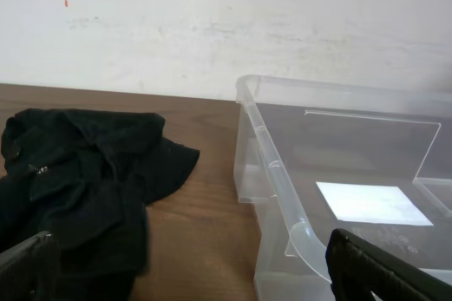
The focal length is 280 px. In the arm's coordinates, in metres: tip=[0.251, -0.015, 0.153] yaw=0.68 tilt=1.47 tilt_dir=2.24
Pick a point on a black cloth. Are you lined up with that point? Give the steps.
Black cloth: at (94, 165)
Spot straight below the gripper: below the picture
Error right in the picture ≈ -0.086 m
Error up in the picture ≈ 0.171 m
Picture right, in the arm's axes = (cos(yaw), sin(yaw)) = (cos(0.68), sin(0.68)) = (0.778, 0.629)
Picture up, in the arm's axes = (-sin(yaw), cos(yaw)) = (-0.629, 0.778)
Move = error right × picture right + error up × picture up = -0.086 × (0.778, 0.629) + 0.171 × (-0.629, 0.778) = (-0.174, 0.079) m
Target = tip + move = (0.251, -0.015) + (-0.174, 0.079) = (0.077, 0.064) m
Distance to move = √((-0.174)² + 0.079²) = 0.191 m
Lined up (within 0.02 m)? 0.191 ≥ 0.02, so no
